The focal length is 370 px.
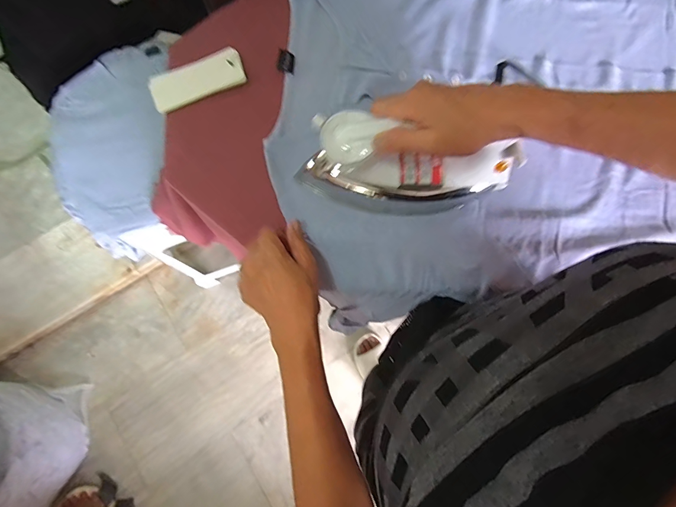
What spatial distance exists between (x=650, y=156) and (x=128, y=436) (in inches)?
56.62

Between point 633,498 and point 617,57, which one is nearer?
point 633,498

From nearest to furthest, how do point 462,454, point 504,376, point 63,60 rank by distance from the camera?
point 462,454 < point 504,376 < point 63,60

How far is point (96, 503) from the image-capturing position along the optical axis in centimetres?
108.7

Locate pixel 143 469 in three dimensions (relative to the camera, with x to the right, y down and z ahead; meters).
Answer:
(-0.609, 0.678, 1.159)

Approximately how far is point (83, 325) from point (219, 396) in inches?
20.01

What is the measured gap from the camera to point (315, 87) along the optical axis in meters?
0.48

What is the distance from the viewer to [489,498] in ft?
0.52

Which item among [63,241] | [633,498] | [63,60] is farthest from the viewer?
[63,241]

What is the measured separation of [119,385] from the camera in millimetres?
1209

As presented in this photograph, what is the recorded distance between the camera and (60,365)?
1.21m

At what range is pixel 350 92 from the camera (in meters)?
0.47

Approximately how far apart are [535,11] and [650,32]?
149 millimetres

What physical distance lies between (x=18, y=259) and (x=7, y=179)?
0.29 meters

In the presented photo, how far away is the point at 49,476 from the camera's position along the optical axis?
1046mm

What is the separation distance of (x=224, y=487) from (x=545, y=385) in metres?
1.24

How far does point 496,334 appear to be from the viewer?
0.23 meters

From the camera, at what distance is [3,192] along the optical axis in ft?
4.11

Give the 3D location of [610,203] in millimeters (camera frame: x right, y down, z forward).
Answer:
(330, -61, 448)

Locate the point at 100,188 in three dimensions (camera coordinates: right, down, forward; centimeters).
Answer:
(-43.2, -11.9, 67.5)

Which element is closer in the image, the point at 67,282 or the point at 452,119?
the point at 452,119

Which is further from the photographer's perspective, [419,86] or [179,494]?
[179,494]

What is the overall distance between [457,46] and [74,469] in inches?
57.74
